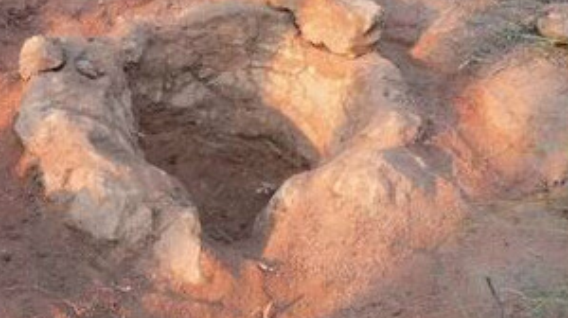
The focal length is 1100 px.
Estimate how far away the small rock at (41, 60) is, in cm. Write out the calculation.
Opposite edges: (18, 57), (65, 57)
Real size ≈ 16.9 cm
Size in pixels = 65 − 18 = 47 px
Distance from the camera = focal length × real size ÷ size in pixels = 1100 × 16.9 ÷ 47 = 395.5 cm
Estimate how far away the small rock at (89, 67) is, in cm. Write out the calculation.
Opposite edges: (76, 58), (98, 78)
Real size ≈ 10.7 cm
Size in pixels = √((98 − 76)² + (78 − 58)²) = 30 px
Distance from the camera = focal length × real size ÷ size in pixels = 1100 × 10.7 ÷ 30 = 392.3 cm
